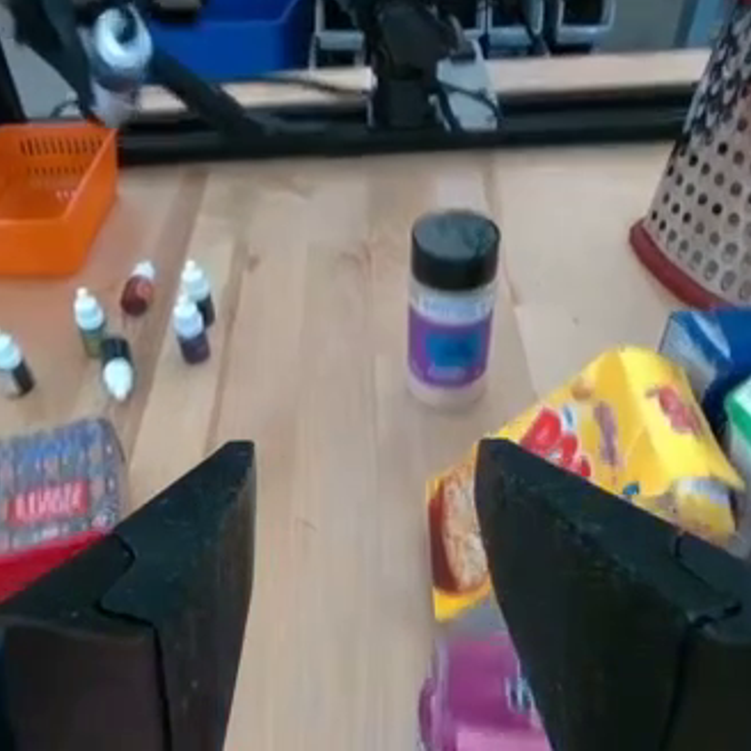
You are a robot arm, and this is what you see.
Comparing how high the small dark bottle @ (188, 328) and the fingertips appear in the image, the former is higher.
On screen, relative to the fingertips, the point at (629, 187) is higher.
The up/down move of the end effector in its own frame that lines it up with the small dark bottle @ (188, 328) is 100 mm down.
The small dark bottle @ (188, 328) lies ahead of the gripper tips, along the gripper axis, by 344 mm.
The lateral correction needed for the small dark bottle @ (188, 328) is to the left.
